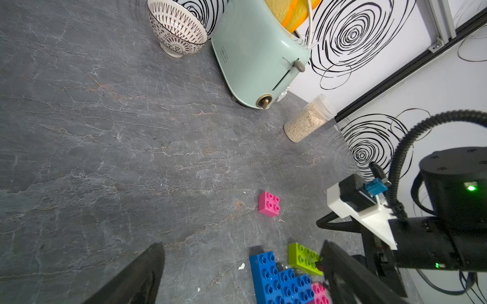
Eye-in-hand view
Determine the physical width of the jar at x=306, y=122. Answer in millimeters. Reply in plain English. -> A grasp on the jar at x=306, y=122 requires a jaw opening of about 59 millimeters.
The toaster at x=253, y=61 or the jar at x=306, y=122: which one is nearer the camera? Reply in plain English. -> Checking the toaster at x=253, y=61 against the jar at x=306, y=122, the one with less depth is the toaster.
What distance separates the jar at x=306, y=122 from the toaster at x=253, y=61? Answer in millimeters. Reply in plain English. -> The direct distance between the jar at x=306, y=122 and the toaster at x=253, y=61 works out to 200 millimeters.
